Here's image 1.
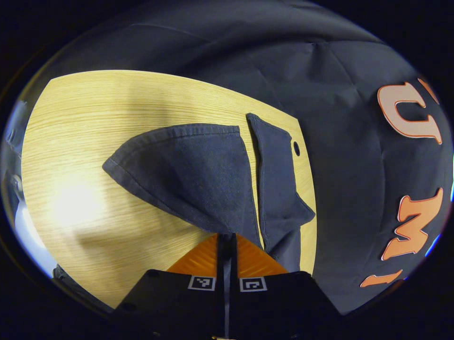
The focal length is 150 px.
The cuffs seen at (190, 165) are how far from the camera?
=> 7.3 inches.
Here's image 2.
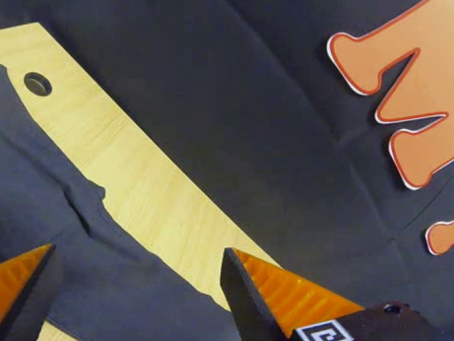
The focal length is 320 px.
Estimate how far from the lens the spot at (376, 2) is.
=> 15.8 inches.
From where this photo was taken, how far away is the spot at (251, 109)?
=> 23.2 inches.
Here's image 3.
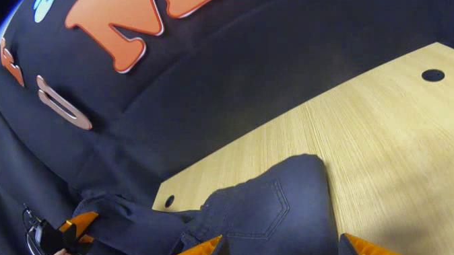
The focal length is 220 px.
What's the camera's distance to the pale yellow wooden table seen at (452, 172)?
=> 6.3 inches.
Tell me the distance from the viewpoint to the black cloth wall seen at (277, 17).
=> 15.4 inches.
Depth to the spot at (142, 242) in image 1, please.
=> 5.3 inches.
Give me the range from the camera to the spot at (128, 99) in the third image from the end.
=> 5.8 inches.
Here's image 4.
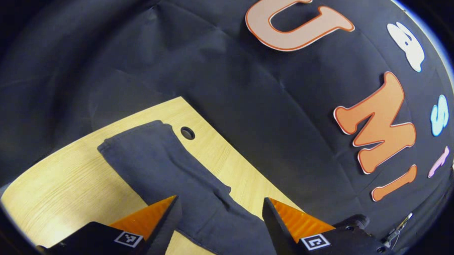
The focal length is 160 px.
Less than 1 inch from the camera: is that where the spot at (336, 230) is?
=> No.
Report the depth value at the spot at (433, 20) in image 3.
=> 11.5 inches.
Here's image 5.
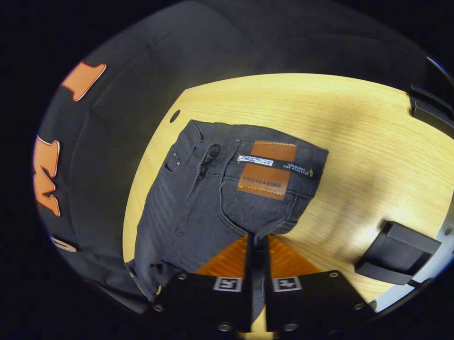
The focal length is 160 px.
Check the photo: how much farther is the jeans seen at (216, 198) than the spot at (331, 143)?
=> 2.2 inches.
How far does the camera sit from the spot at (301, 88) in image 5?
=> 6.4 inches.
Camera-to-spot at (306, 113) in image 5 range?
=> 5.8 inches.
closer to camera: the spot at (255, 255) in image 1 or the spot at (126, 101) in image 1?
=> The spot at (255, 255) in image 1.
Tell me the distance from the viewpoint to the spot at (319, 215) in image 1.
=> 24.3 inches.
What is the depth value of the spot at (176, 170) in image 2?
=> 28.8 inches.
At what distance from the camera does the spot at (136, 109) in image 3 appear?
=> 23.1 inches.
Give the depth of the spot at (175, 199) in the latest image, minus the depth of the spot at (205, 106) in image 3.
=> -12.6 inches.
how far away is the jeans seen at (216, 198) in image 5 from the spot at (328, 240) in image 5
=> 5.2 inches.
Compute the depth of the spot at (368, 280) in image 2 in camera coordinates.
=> 28.3 inches.
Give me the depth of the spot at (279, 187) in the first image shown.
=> 13.9 inches.
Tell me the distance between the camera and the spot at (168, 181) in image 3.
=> 31.4 inches.
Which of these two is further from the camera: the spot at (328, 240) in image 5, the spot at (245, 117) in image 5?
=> The spot at (245, 117) in image 5.
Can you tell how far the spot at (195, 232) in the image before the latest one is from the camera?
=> 11.6 inches.
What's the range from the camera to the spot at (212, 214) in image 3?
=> 15.7 inches.
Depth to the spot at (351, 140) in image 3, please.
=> 13.6 inches.
